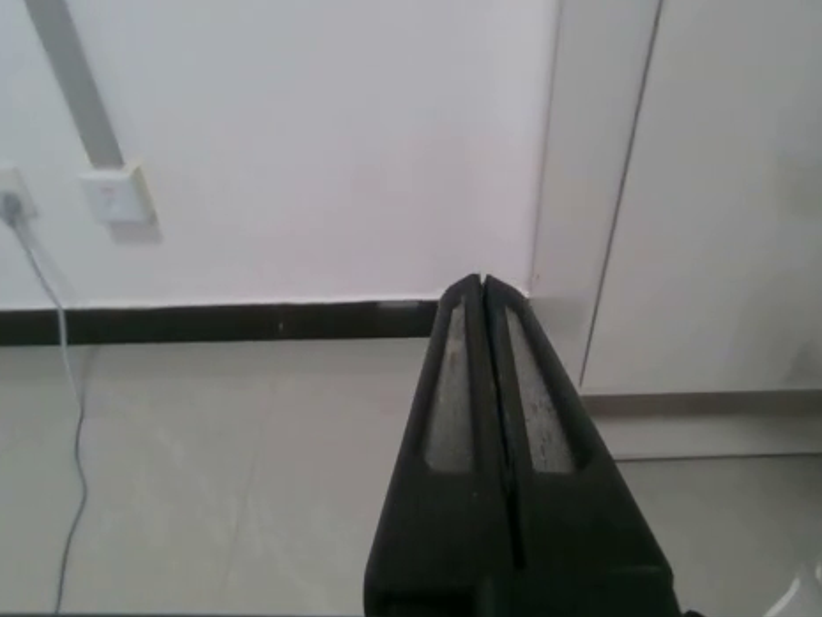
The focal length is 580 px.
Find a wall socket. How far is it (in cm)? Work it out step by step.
Location: (115, 195)
Opposite edges: (108, 167), (125, 225)
Apparent span = √((125 − 108)² + (225 − 167)²) = 60 px
True span ≈ 6.8 cm
Depth = focal length × true span / apparent span = 580 × 6.8 / 60 = 65.7 cm
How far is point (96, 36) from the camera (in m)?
0.571
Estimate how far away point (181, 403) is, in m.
0.727
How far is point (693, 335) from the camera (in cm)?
55.2
